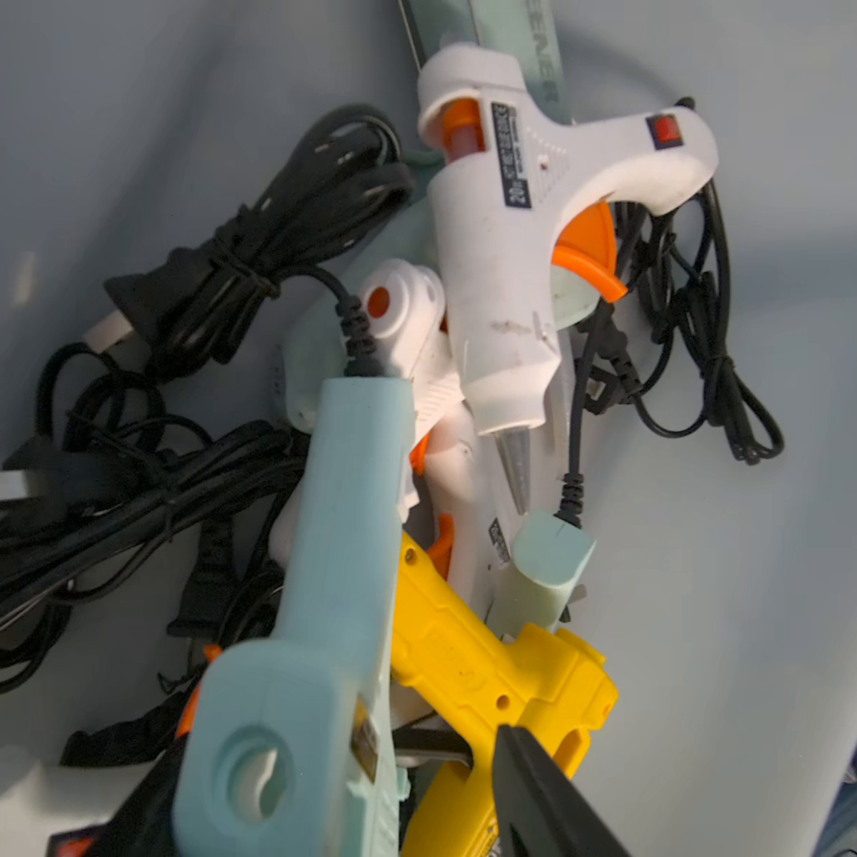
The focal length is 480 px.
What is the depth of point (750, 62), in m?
0.170
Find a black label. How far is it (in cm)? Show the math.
Pixel: (503, 114)
Opposite edges: (502, 103), (518, 208)
Apparent span = √((518 - 502)² + (208 - 103)²) = 106 px
Real span ≈ 3.0 cm
Distance from the camera = focal length · real span / apparent span = 480 · 3.0 / 106 = 13.6 cm
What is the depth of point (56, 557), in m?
0.126
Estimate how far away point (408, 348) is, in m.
0.130
